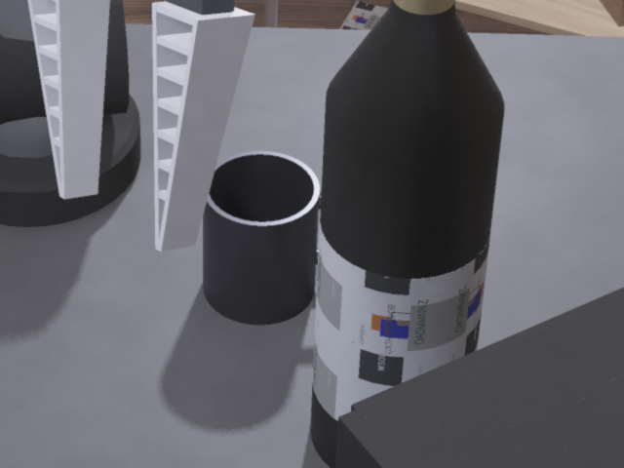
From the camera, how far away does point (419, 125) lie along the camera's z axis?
3.355ft

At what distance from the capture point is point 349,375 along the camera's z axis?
1133mm

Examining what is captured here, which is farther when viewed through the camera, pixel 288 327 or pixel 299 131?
pixel 299 131

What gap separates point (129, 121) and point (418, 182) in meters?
0.37

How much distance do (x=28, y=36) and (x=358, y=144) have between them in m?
0.31

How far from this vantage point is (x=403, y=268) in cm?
107.3

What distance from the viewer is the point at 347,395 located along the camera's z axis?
1143mm

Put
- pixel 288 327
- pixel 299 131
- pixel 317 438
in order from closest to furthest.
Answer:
pixel 317 438
pixel 288 327
pixel 299 131

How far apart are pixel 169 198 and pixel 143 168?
2.153 feet

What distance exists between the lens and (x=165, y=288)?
1.29 metres

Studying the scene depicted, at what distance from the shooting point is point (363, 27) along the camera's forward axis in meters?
2.48

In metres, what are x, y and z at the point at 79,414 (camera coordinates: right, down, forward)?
(-0.131, 0.102, 1.214)

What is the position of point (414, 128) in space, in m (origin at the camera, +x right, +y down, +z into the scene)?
(0.049, -0.050, 1.023)

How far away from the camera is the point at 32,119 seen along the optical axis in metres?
1.31

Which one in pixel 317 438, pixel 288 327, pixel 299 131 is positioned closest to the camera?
pixel 317 438

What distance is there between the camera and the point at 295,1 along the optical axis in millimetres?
2870

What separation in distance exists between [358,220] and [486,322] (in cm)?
24.0

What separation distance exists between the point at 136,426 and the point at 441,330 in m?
0.20

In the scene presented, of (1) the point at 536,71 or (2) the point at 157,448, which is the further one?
(1) the point at 536,71

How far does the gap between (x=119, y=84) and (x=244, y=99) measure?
0.16 meters

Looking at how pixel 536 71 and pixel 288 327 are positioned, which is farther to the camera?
pixel 536 71

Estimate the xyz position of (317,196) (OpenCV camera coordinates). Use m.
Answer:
(0.003, -0.022, 1.244)

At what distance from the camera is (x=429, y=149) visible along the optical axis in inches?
40.38
